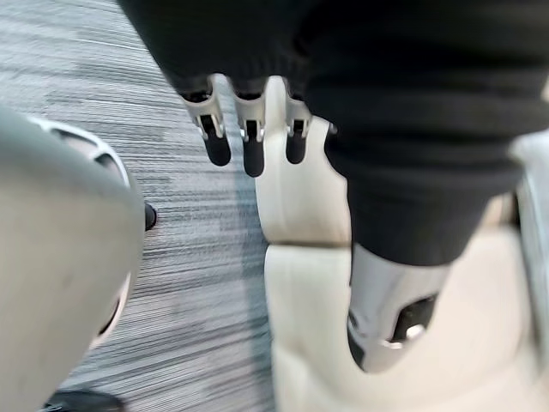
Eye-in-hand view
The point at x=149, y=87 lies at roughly 0.564 meters from the camera.
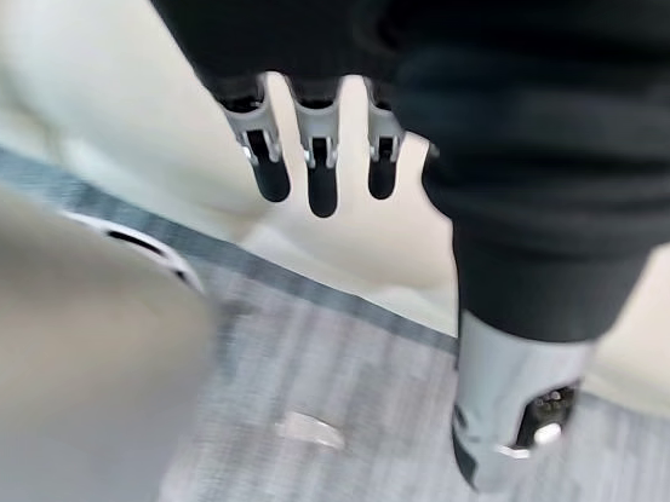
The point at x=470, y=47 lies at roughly 0.051 meters from the camera.
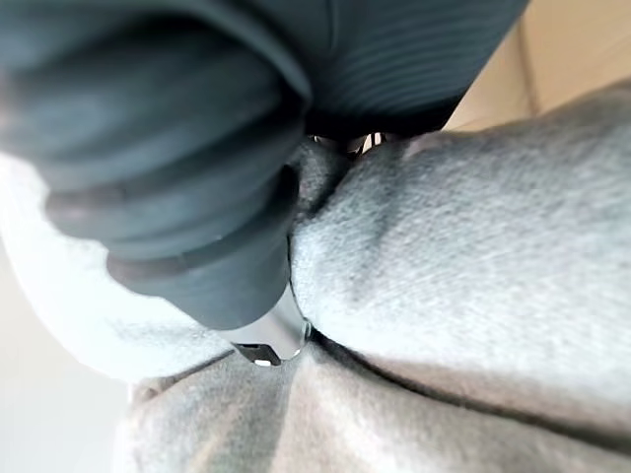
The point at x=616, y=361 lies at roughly 0.056 meters from the camera.
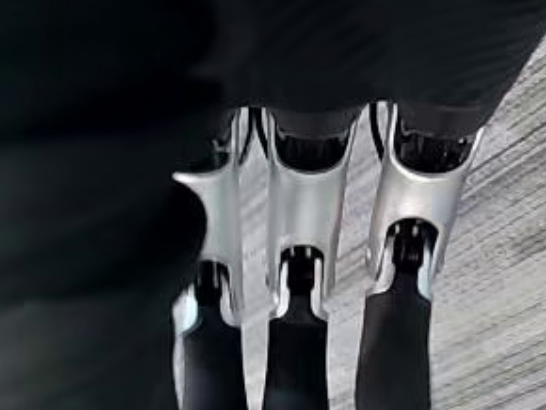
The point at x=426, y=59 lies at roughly 0.094 meters from the camera.
